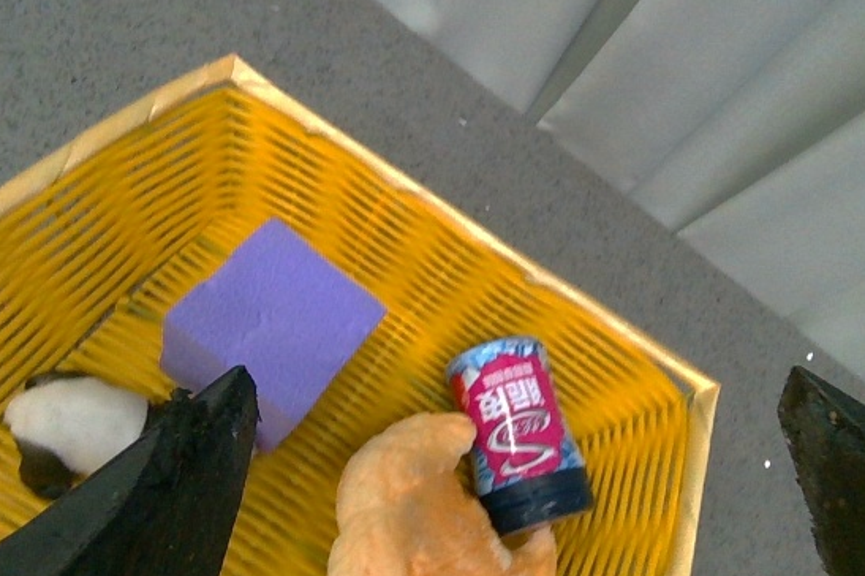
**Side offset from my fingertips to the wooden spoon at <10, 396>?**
Not in this picture.

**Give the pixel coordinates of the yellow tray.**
<644, 361>

